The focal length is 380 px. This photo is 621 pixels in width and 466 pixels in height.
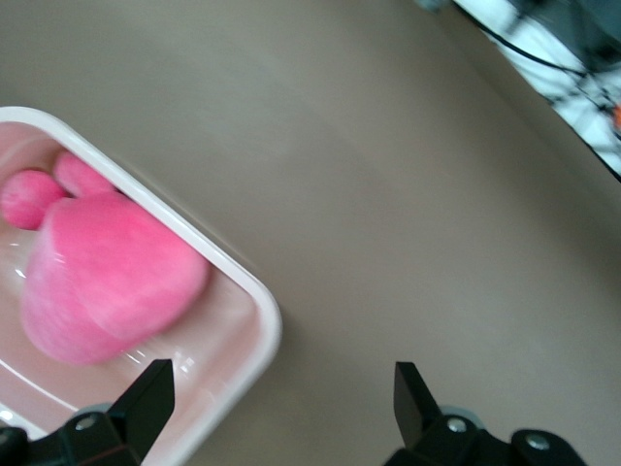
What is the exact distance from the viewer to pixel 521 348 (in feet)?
1.763

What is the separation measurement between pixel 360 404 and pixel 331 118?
0.386 metres

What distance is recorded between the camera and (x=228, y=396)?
35.3 cm

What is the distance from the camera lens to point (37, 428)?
0.351m

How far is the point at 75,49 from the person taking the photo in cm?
44.1

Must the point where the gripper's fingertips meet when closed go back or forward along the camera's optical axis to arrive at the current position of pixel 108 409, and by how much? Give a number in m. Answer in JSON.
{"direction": "back", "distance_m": 0.050}

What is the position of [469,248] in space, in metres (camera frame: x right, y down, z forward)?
(0.216, 0.019, 0.517)

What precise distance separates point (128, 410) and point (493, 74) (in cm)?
56.1

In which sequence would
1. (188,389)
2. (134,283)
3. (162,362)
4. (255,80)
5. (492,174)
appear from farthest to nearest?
(492,174)
(255,80)
(188,389)
(134,283)
(162,362)

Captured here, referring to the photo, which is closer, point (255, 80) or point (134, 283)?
point (134, 283)

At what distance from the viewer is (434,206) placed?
50.7cm

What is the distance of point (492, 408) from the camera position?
1.767 feet

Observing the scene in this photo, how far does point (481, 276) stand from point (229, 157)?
0.377m

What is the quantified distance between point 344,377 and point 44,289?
365 mm

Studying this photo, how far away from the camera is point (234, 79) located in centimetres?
46.4

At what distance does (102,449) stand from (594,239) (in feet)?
2.107

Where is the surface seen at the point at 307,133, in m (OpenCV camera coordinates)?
(-0.007, -0.129, 0.480)

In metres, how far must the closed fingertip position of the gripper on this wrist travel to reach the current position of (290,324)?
0.337

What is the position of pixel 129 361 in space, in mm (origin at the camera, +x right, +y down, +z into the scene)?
(-217, 150, 441)

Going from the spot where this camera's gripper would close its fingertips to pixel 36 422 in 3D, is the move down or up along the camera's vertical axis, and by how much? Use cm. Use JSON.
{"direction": "down", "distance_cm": 12.0}

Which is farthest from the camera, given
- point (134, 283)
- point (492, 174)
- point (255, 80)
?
point (492, 174)

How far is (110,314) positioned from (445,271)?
0.408 metres

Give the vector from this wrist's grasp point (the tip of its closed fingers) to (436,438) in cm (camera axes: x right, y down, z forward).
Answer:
(4.4, -0.5, -6.4)

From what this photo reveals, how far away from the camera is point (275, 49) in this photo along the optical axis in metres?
0.467

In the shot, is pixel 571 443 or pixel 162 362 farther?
pixel 571 443

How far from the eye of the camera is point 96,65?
44.5 centimetres

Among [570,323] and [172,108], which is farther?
[570,323]
